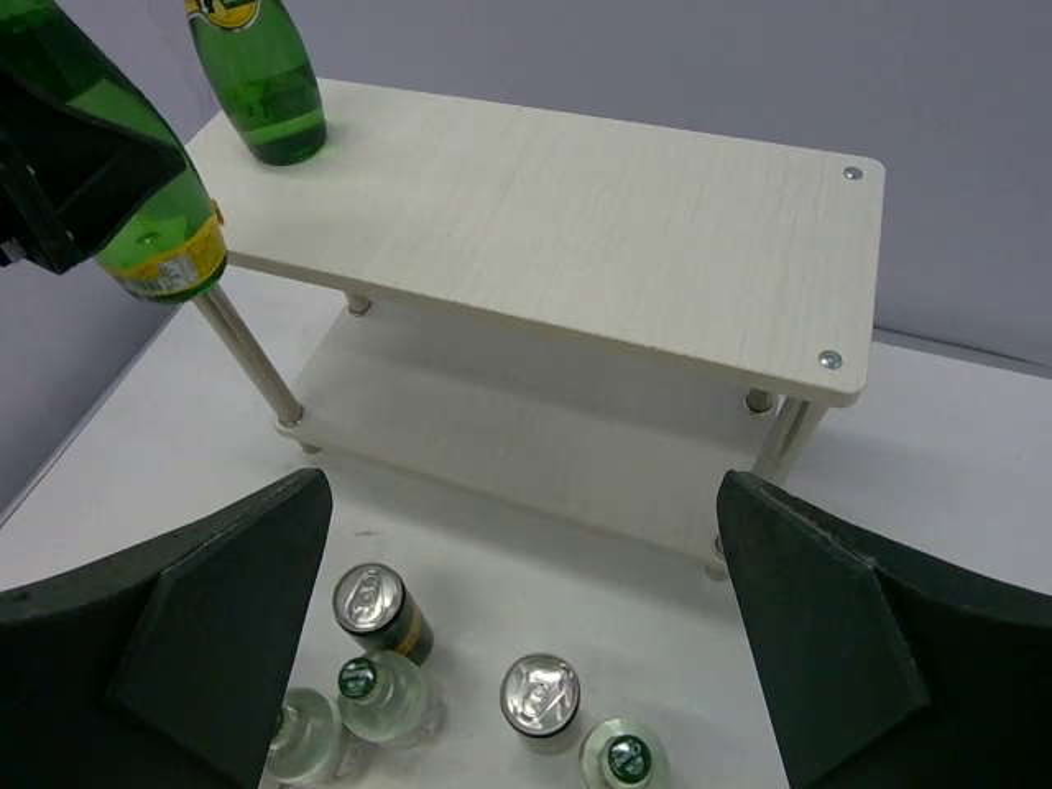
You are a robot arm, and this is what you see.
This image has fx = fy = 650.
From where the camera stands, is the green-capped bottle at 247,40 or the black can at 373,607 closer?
the green-capped bottle
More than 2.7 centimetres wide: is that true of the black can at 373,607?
yes
